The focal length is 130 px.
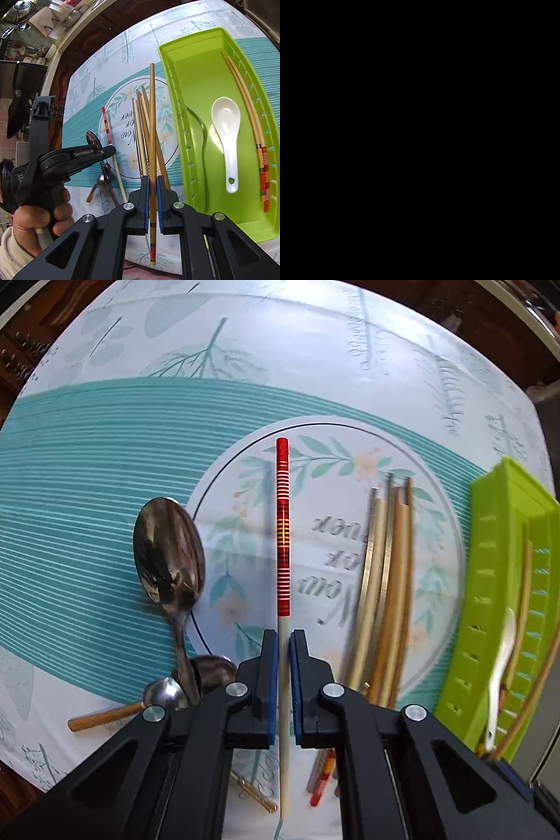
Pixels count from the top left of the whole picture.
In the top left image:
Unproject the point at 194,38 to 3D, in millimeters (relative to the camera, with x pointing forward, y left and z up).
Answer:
(153, -83, 165)

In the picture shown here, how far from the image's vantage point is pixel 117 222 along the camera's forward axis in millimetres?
62

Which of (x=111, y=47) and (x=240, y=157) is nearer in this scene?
(x=240, y=157)

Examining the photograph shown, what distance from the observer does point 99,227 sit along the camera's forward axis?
6.4cm

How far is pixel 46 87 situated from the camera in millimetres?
504

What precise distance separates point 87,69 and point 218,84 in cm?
44.4

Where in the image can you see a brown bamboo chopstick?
[152,120]

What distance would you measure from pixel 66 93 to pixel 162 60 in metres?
0.660

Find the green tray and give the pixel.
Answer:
(279,172)

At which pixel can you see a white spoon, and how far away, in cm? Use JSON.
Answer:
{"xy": [227, 129], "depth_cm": 14.1}

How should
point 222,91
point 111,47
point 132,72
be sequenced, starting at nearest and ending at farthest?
point 222,91
point 132,72
point 111,47

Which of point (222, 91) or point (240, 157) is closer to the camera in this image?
point (240, 157)

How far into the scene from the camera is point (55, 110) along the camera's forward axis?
0.553 m

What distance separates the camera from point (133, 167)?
235mm

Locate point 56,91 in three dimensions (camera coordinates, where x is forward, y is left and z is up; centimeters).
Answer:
(57.1, 45.3, 26.4)

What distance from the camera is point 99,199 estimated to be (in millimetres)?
282

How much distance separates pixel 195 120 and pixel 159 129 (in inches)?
2.43

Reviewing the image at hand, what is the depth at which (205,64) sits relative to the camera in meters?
0.173

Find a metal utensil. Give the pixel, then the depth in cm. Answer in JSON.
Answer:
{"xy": [204, 138], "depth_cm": 16.5}

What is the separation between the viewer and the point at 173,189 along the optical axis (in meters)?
0.186

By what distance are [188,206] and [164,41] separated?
12.21 inches
